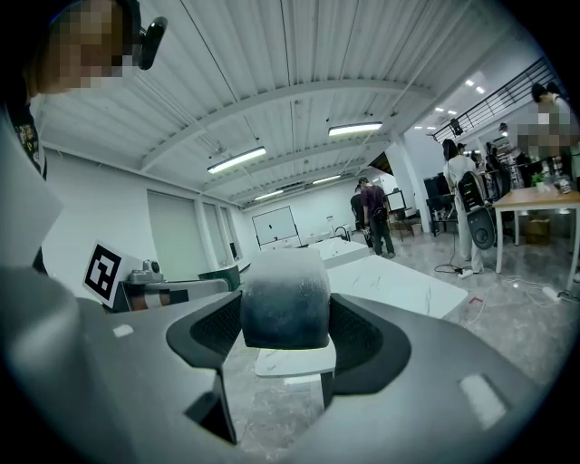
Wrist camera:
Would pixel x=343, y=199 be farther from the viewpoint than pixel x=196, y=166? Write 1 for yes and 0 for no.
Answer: 1
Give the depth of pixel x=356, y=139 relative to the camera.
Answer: 3.10 m
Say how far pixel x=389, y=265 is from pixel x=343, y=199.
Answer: 4.81 m
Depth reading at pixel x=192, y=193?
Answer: 3.31 m
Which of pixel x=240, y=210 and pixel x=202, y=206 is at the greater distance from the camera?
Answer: Pixel x=240, y=210
